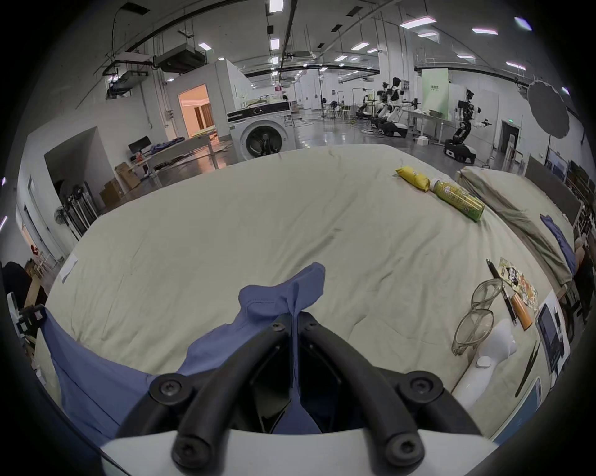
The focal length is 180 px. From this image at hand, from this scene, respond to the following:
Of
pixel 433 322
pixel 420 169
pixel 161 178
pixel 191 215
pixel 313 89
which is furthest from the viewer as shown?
pixel 313 89

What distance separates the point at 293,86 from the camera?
16.474ft

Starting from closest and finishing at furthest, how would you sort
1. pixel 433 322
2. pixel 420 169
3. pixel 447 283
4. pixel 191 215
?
1. pixel 433 322
2. pixel 447 283
3. pixel 191 215
4. pixel 420 169

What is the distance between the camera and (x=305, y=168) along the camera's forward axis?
1.854 ft

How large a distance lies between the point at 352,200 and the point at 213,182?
516mm

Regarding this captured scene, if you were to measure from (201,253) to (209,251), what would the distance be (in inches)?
0.69

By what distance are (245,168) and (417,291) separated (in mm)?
699

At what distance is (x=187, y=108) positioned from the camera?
14.398ft

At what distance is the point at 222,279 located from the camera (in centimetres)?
26.8

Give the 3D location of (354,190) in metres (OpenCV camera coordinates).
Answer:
(0.141, -0.121, 0.422)

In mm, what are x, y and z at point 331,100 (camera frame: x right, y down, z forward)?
(1314, -5453, 5510)

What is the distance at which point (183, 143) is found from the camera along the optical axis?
1196 mm

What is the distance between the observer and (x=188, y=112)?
4478mm

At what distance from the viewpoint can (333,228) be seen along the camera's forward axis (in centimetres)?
32.5

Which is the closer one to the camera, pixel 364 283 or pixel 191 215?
pixel 364 283

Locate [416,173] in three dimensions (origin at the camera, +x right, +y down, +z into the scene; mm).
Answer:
(353, -196, 429)

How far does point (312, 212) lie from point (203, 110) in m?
7.24

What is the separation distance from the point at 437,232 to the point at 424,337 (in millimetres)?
224

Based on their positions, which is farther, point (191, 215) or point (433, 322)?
point (191, 215)

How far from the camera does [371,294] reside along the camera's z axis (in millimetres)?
220

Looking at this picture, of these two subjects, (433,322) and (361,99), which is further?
(361,99)

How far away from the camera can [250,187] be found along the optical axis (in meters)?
0.51

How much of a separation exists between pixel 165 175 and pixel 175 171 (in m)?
0.34
